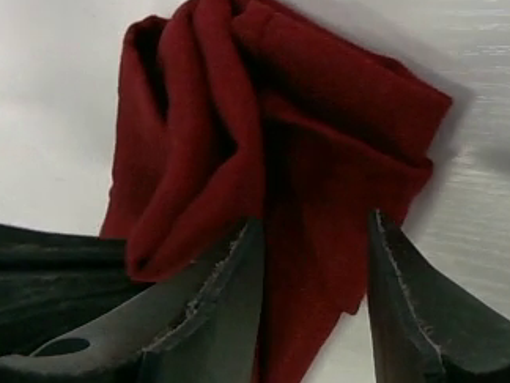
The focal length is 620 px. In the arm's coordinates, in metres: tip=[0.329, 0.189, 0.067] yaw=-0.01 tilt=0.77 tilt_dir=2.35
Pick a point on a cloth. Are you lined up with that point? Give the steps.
Cloth: pixel (257, 115)
Going straight down, the gripper lands at: (376, 186)
Offset right in the image ~ -0.031 m
Offset up in the image ~ 0.019 m
Image right, in the arm's axes = (cos(yaw), sin(yaw)) = (cos(-0.01), sin(-0.01)) = (1.000, -0.010)
Image up, in the arm's axes = (-sin(yaw), cos(yaw)) = (0.010, 1.000)
Move = offset right * image right + offset up * image up = -0.031 * (1.000, -0.010) + 0.019 * (0.010, 1.000) = (-0.031, 0.019) m
New position = tip + move = (0.329, 0.189) + (-0.031, 0.019) = (0.298, 0.208) m
Distance to move = sqrt((-0.031)**2 + 0.019**2) = 0.036 m
Lined up (within 0.02 m)? 0.036 >= 0.02, so no
